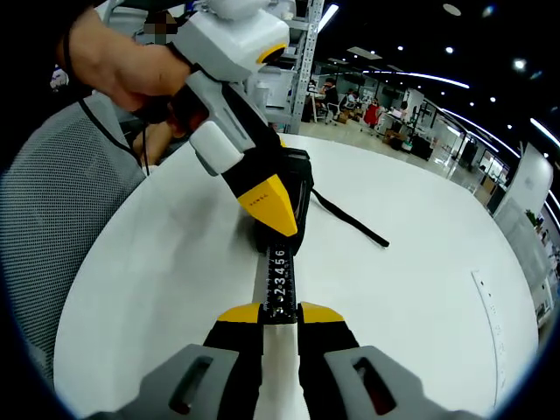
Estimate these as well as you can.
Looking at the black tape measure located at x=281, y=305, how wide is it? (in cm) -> About 2.0 centimetres.
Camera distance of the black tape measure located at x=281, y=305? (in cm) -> About 11.4 centimetres.
